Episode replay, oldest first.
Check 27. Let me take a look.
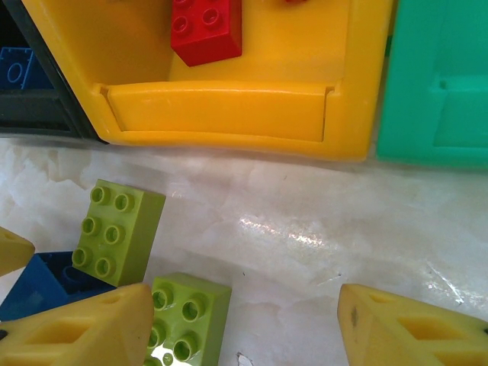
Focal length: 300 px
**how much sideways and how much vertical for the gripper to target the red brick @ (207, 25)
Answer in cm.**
1.8 left; 7.9 up

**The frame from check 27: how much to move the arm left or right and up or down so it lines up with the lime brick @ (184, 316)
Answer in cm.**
2.6 left; 3.1 down

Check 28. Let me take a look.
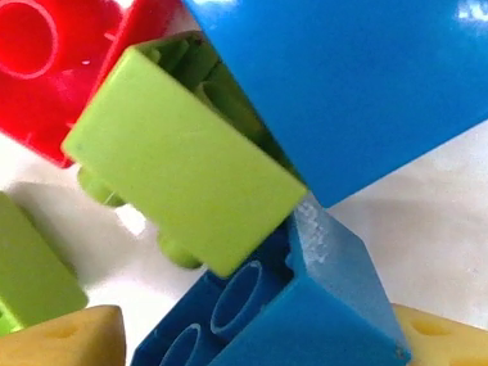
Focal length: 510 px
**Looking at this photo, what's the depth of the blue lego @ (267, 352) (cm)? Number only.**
6.6

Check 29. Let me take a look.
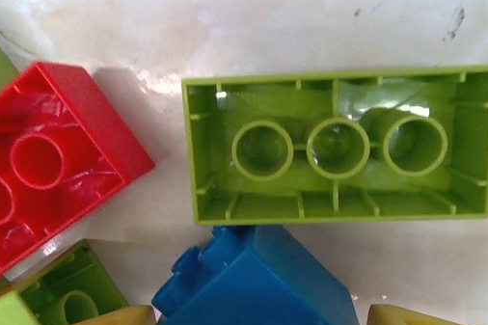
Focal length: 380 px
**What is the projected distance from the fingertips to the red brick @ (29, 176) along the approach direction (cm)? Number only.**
0.9

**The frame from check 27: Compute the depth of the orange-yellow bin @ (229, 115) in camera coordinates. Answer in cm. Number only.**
11.4

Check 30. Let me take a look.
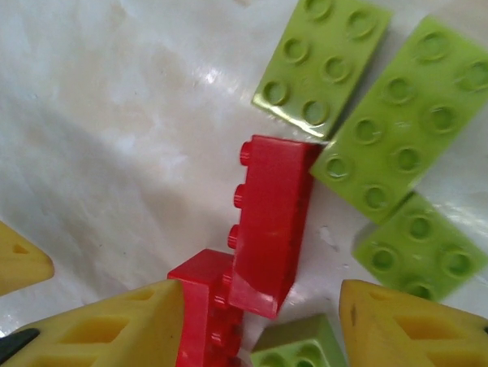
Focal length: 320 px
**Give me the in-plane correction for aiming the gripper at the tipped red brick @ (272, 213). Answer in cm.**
0.4 right; 1.3 up

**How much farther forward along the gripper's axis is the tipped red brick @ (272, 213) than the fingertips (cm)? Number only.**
2.5

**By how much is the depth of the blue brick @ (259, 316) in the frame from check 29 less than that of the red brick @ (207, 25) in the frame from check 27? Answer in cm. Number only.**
6.2

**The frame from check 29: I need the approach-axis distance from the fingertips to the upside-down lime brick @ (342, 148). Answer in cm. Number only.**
2.3

